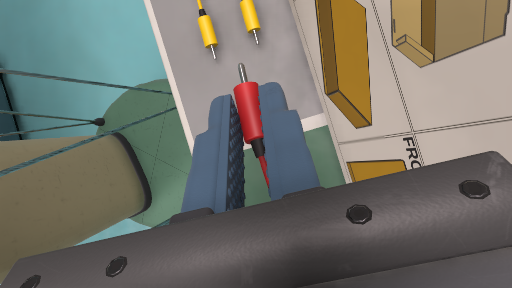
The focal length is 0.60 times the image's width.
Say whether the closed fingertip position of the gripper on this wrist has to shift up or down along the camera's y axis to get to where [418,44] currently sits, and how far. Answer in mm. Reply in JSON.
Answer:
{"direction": "up", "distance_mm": 39}

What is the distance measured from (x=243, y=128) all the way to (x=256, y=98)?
0.016m

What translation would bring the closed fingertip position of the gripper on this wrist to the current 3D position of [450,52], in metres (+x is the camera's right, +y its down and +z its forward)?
(0.104, -0.029, 0.010)

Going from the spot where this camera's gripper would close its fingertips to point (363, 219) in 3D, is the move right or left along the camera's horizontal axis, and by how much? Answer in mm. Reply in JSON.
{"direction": "right", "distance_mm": 23}

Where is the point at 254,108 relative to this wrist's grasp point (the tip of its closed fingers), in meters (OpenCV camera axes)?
(0.002, 0.001, -0.005)

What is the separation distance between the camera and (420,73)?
0.182 m

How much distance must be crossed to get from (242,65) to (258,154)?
0.154 ft

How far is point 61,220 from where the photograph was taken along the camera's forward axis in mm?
682

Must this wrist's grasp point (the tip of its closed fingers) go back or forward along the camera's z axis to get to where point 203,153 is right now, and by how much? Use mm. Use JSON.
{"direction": "back", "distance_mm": 40}

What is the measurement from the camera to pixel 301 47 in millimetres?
293

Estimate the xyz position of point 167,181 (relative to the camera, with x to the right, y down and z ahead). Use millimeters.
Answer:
(-290, 123, 1019)

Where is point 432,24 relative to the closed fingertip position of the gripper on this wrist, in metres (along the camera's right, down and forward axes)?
(0.097, -0.046, 0.014)

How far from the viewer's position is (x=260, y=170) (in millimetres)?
310

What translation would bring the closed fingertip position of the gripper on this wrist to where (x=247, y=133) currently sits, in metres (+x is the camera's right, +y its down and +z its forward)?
(-0.001, 0.013, -0.007)

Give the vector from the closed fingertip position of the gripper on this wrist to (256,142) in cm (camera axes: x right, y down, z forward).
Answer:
(0.3, 1.7, -0.6)

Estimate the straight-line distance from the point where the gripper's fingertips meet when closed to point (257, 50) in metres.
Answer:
0.166

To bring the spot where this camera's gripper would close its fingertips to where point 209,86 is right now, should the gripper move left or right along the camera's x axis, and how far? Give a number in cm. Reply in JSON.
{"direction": "left", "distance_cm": 4.4}

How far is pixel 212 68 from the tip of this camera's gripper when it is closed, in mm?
174

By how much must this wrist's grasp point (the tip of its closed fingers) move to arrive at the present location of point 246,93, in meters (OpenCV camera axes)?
(-0.002, -0.006, -0.003)
